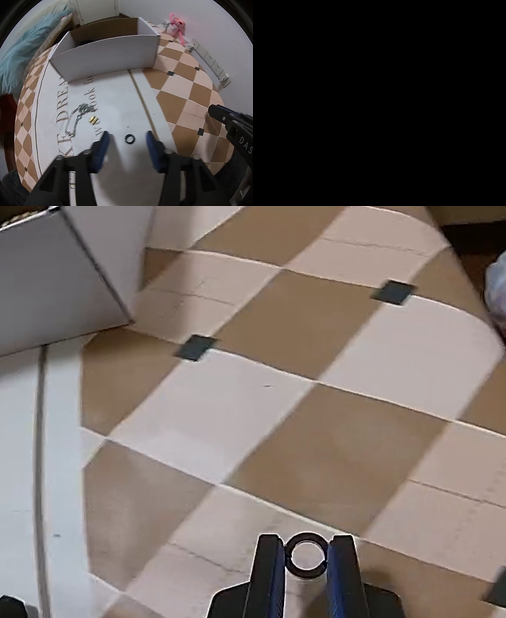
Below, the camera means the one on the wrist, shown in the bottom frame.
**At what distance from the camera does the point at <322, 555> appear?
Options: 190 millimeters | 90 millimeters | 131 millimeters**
131 millimeters

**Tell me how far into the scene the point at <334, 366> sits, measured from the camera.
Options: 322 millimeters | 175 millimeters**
175 millimeters

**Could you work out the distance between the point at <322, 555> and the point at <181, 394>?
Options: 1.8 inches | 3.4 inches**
3.4 inches

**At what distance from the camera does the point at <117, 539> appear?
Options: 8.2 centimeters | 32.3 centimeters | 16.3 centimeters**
16.3 centimeters

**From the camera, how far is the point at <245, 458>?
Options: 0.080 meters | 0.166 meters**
0.166 meters

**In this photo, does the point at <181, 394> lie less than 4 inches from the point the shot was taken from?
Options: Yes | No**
No

